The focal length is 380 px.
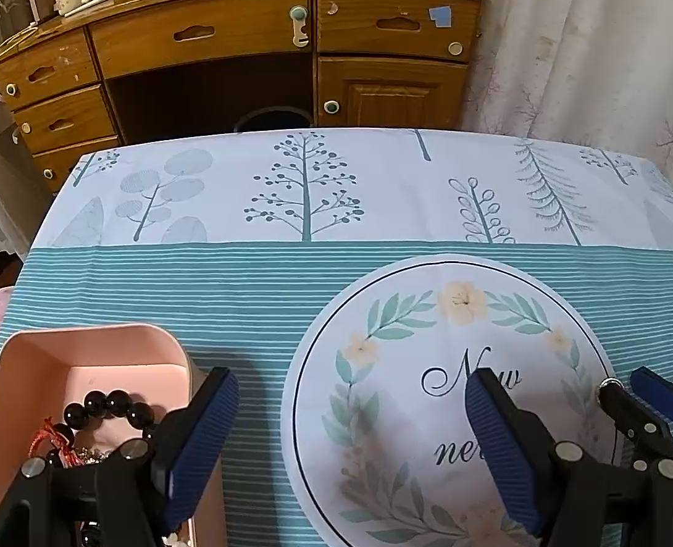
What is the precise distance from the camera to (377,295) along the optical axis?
0.745 feet

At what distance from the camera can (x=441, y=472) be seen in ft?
0.54

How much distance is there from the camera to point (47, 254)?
0.808 feet

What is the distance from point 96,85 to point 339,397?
0.90m

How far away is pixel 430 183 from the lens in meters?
0.29

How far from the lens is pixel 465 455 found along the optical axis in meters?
0.17

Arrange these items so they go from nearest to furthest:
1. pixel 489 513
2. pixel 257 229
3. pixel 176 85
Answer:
pixel 489 513, pixel 257 229, pixel 176 85

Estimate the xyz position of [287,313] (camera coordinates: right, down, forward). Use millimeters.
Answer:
(-29, 23, 219)

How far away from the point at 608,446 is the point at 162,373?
0.26 metres

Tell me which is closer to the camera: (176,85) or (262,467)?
(262,467)

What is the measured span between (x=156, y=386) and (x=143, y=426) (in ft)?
0.09

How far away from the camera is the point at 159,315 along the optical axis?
217 millimetres

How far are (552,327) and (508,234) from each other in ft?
0.26

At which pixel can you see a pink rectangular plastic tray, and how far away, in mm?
(40, 352), 170 mm

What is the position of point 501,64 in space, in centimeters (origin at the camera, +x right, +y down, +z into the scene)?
(31.1, -40.0, 59.6)

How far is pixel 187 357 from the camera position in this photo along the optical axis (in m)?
0.15

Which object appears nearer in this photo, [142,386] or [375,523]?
[375,523]

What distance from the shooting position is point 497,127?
0.68 metres
